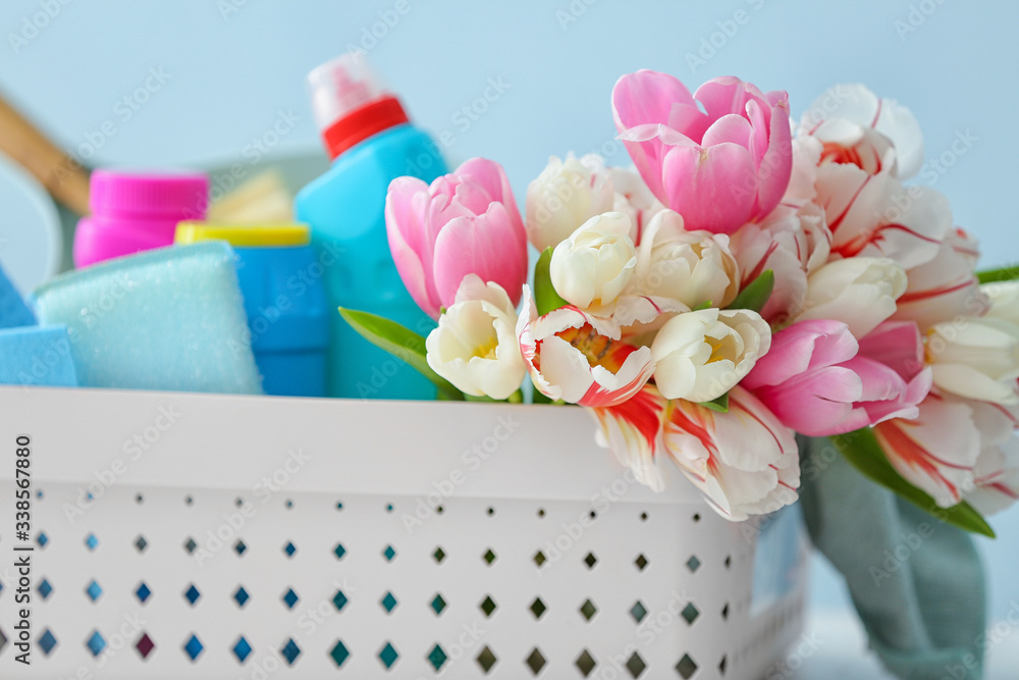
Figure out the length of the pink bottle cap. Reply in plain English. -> Estimated 2.4 inches.
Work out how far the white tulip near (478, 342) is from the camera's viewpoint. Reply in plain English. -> About 17.2 inches.
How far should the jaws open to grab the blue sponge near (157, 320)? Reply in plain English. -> I'd estimate 2.4 inches.
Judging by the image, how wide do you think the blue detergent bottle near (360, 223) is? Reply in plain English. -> Just about 2.9 inches.
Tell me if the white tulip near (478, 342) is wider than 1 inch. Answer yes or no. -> yes
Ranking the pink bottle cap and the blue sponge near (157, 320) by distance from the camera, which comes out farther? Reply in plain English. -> The pink bottle cap, I'd say.
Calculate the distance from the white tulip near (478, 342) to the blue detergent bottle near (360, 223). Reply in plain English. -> 6.0 inches
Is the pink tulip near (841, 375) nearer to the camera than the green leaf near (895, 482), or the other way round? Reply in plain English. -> The pink tulip is in front.
